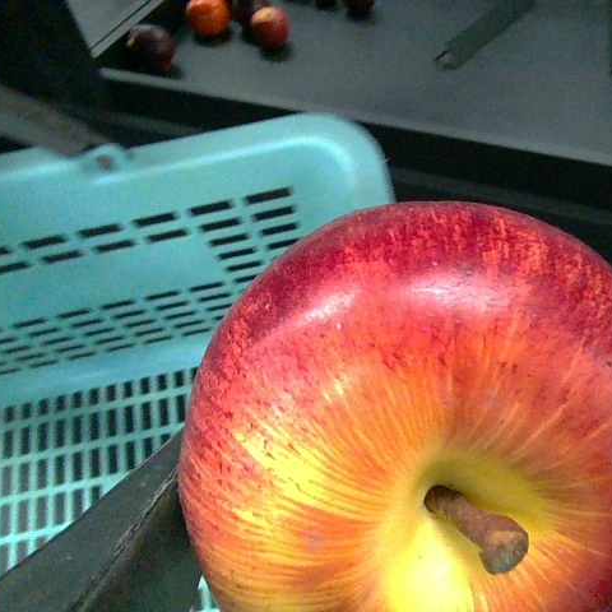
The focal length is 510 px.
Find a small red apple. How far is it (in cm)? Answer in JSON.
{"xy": [268, 22], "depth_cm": 102.7}
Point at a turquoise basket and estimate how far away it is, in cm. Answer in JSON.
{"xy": [112, 255], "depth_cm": 28.5}
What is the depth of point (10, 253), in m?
0.27
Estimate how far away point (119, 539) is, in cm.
6.3
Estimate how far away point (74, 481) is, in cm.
37.0
